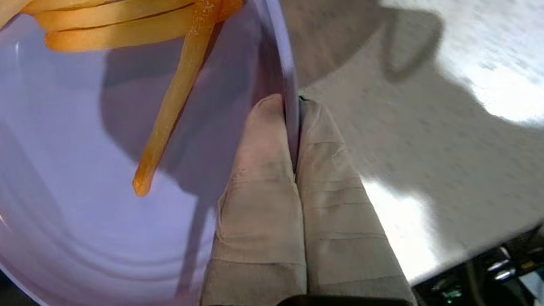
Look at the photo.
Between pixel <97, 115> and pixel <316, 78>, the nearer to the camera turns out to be pixel <97, 115>.
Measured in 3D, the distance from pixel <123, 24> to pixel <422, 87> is 161 millimetres.
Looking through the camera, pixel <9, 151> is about 194 millimetres away.
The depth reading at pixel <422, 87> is 221 millimetres.
